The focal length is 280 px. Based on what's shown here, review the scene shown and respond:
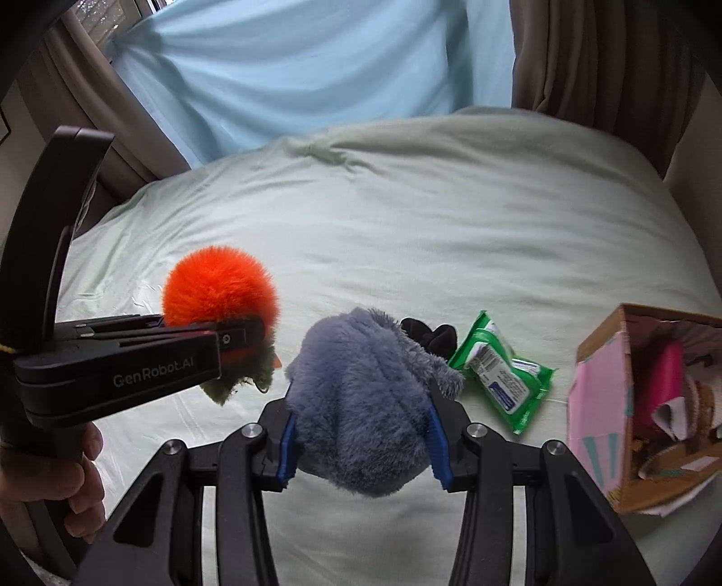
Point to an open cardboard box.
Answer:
(600,388)

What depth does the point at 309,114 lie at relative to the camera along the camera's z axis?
0.731m

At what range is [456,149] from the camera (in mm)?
414

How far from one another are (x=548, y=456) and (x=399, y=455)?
5.2 cm

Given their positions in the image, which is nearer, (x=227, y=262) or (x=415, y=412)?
(x=415, y=412)

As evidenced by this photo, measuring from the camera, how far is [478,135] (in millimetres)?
401

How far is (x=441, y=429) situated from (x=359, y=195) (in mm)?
412

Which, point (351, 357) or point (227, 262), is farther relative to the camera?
point (227, 262)

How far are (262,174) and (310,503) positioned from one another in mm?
607

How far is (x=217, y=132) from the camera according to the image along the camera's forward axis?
78.3 centimetres

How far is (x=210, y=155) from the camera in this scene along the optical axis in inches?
34.41

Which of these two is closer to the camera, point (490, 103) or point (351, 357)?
point (351, 357)

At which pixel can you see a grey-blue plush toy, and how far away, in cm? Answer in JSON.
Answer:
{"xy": [361, 397], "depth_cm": 9.5}

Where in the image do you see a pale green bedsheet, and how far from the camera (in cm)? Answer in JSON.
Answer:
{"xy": [406, 226], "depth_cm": 37.3}

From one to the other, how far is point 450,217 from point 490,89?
60.6cm

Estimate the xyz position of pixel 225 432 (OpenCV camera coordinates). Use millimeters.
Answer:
(-167, 153, 286)

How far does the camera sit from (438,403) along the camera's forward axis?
9.4cm

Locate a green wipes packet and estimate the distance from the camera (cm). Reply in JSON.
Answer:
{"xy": [501, 370], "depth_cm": 22.3}

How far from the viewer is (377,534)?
204mm

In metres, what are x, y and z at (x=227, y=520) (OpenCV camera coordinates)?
(-0.029, 0.046, 0.041)

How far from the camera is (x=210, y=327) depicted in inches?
4.58
